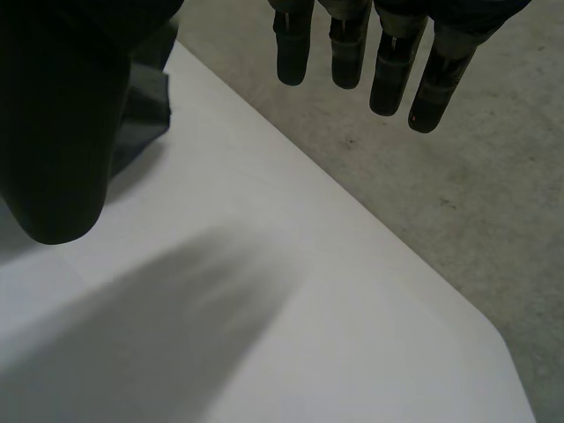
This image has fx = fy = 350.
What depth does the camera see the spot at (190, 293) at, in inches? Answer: 9.7in.
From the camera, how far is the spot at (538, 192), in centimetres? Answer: 56.4cm.
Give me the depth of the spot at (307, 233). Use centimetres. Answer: 43.0cm.
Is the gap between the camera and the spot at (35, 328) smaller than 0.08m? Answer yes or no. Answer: No.
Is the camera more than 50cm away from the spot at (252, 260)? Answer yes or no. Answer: No.
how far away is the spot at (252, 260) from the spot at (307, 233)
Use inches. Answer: 5.1in.
